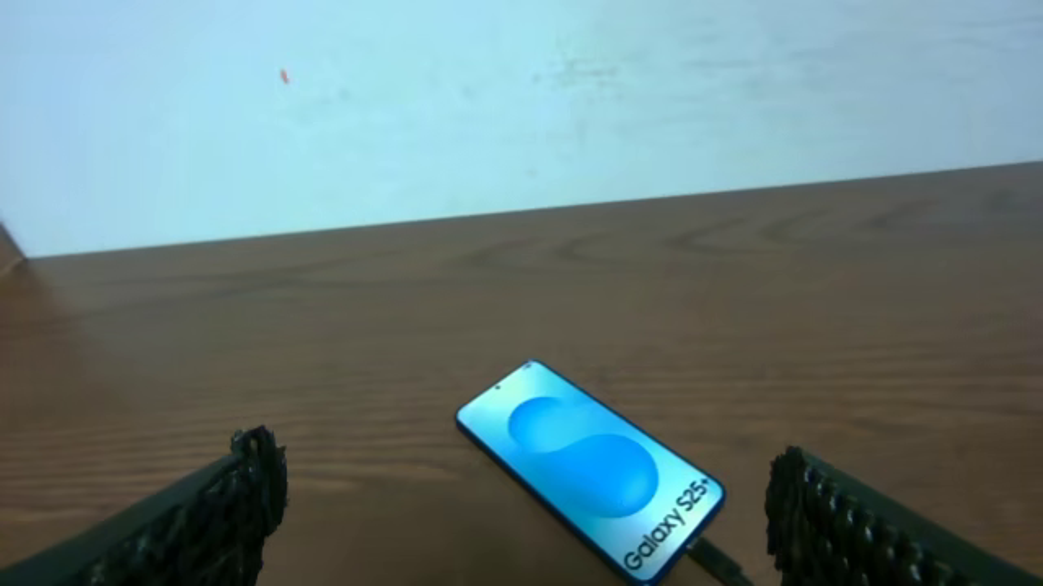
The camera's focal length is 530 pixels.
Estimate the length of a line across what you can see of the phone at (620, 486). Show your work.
Physical span ≈ 15.3 cm
Edge pixels: (497, 382), (689, 544)
Span in pixels = √((689 - 497)² + (544 - 382)²) = 251 px
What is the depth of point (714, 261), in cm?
48.5
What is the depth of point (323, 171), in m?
0.564
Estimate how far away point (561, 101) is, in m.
0.540
